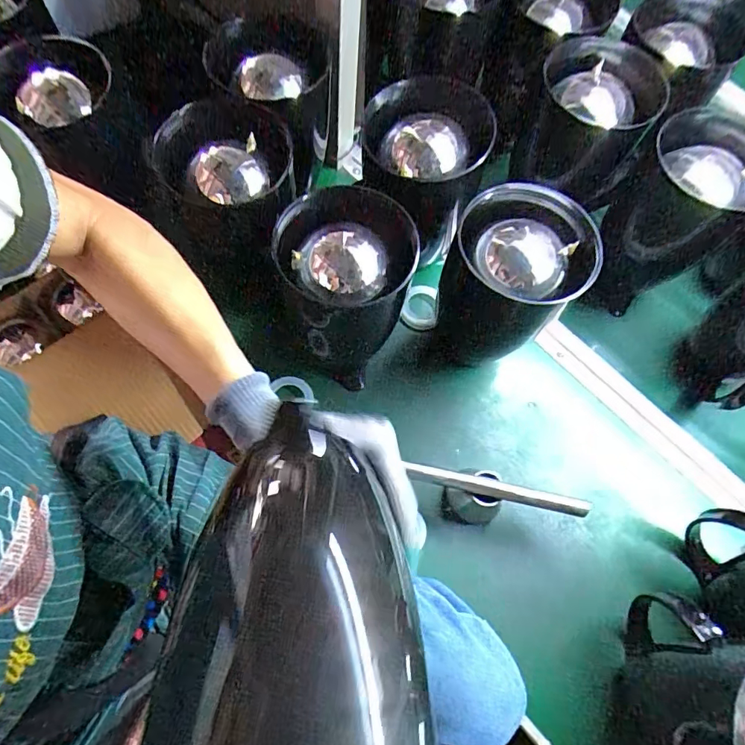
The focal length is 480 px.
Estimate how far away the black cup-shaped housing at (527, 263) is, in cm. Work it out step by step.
Edge pixels: (503, 183), (502, 357)
Actual span ≈ 18.5 cm
Span in the image = √((503 − 502)² + (357 − 183)²) = 174 px
Distance from the camera = focal length × actual span / span in the image = 480 × 18.5 / 174 = 51.0 cm
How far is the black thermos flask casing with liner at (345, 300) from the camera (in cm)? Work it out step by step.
Edge pixels: (346, 185), (346, 389)
Actual span ≈ 21.1 cm
Span in the image = 389 − 185 = 204 px
Distance from the camera = focal length × actual span / span in the image = 480 × 21.1 / 204 = 49.6 cm
